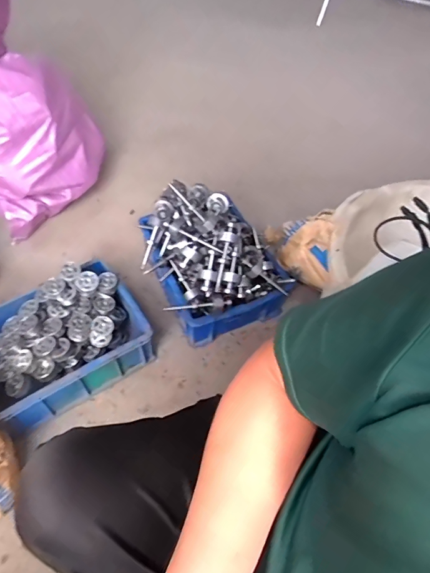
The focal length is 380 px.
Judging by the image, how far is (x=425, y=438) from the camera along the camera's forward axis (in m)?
0.200

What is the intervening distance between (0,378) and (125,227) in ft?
2.072

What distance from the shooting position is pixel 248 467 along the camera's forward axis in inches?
14.56

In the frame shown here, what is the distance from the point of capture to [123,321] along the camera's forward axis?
97.6 centimetres

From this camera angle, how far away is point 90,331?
0.914 m

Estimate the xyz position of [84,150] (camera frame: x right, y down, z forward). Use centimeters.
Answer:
(-44.1, -45.9, 123.7)

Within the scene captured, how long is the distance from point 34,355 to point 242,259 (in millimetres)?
529

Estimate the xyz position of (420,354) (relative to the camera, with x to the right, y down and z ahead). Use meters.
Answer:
(0.108, 0.036, 0.211)

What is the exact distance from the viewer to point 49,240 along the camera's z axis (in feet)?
4.071

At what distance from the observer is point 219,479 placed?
1.202 feet

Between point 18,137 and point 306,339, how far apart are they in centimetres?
105.6

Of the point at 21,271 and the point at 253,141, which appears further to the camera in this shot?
the point at 253,141

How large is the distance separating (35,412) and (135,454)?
56.6 cm

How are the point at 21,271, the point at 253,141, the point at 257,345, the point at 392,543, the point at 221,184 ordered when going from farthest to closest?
the point at 221,184 > the point at 253,141 > the point at 21,271 > the point at 257,345 > the point at 392,543

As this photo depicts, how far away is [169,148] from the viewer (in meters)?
2.002

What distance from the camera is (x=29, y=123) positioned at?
1004mm

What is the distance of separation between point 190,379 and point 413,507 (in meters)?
0.801

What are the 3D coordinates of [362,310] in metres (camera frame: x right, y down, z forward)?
(0.101, 0.016, 0.269)

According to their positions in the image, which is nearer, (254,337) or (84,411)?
(84,411)

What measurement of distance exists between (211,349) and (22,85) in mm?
864

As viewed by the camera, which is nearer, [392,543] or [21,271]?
[392,543]

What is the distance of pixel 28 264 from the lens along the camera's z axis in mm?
1166

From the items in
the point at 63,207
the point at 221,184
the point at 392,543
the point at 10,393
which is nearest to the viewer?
the point at 392,543
